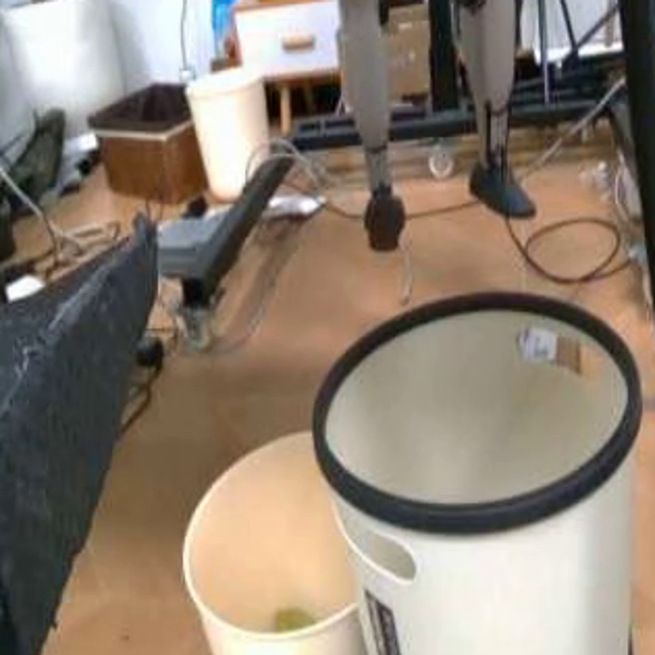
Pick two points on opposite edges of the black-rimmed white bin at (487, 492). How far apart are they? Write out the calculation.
True size ~ 18.6 cm
Opposite edges: (331, 492), (633, 492)
Size in the image = 633 - 331 = 302 px
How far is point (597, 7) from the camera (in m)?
2.373
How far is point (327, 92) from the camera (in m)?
2.468
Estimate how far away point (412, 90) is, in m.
2.171
